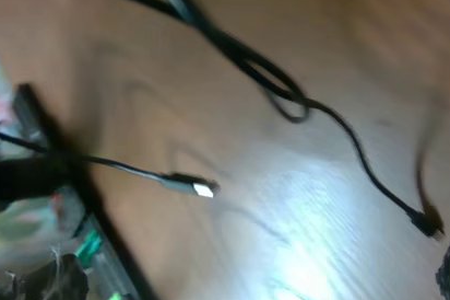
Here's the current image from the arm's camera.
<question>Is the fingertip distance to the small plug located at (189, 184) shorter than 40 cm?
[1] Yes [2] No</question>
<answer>1</answer>
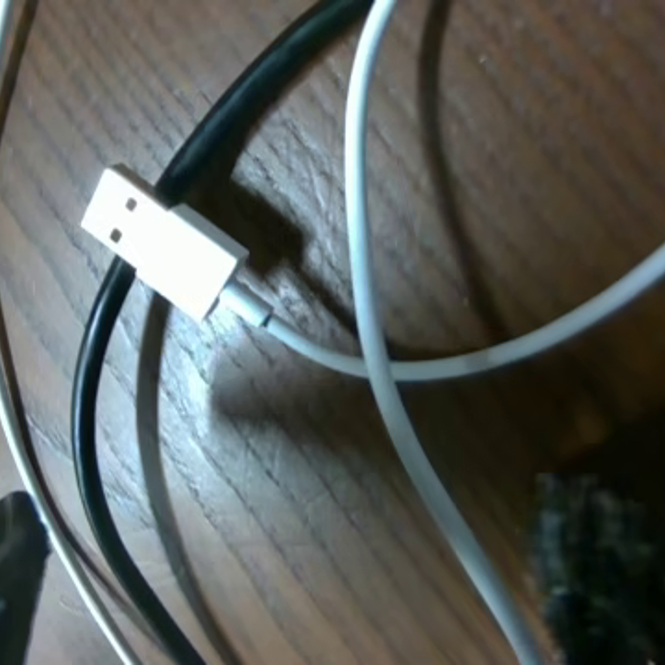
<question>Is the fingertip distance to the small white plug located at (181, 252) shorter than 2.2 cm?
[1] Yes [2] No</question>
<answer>2</answer>
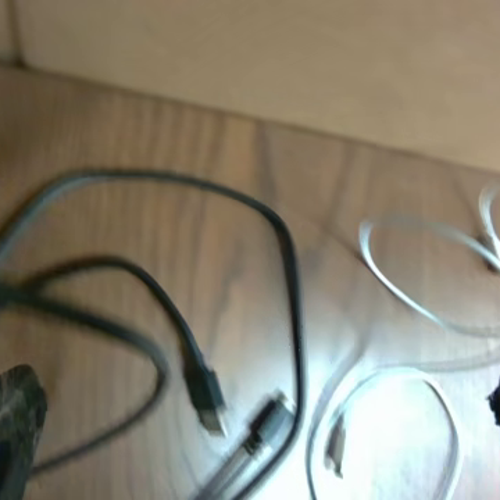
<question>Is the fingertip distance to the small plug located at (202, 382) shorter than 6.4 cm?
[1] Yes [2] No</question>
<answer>2</answer>
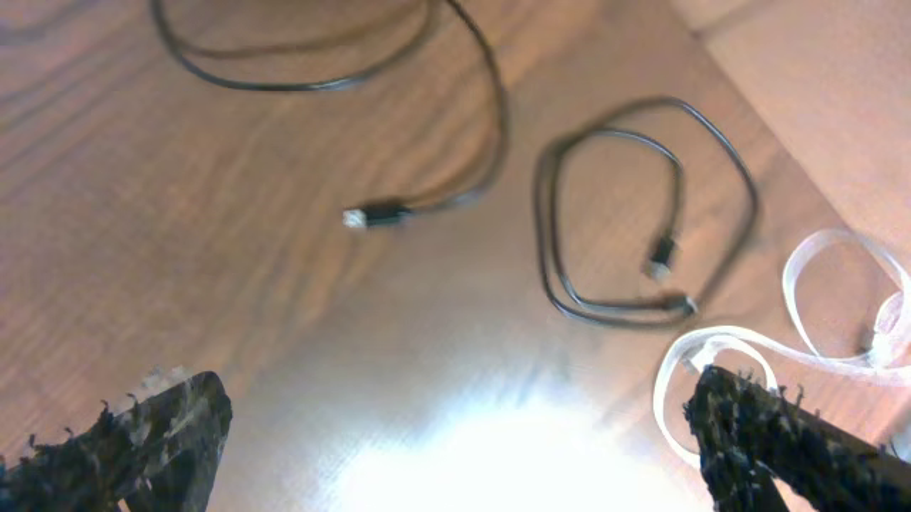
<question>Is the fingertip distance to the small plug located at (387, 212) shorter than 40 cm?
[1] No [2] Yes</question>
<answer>2</answer>
